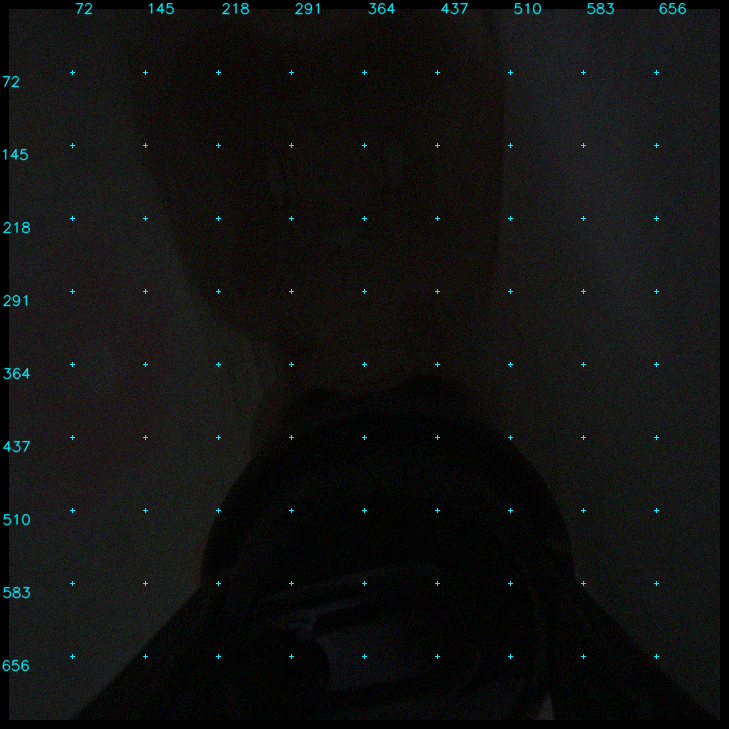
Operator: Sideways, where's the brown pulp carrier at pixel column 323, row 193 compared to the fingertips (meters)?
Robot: I'd say 0.021 m to the left.
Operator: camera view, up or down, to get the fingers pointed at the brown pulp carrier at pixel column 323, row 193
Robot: It's up.
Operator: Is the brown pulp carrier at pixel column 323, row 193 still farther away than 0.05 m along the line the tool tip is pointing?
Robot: yes
